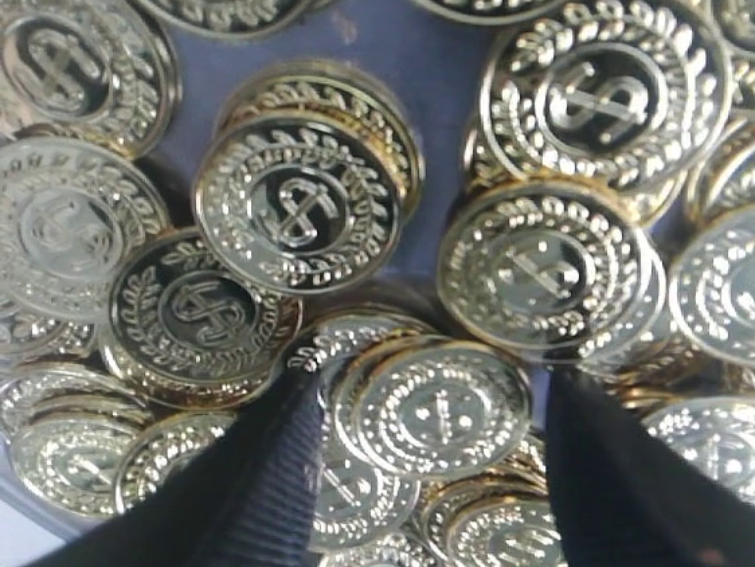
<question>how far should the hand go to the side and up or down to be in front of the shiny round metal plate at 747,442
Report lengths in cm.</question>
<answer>5.5cm to the right, 0.2cm down.</answer>
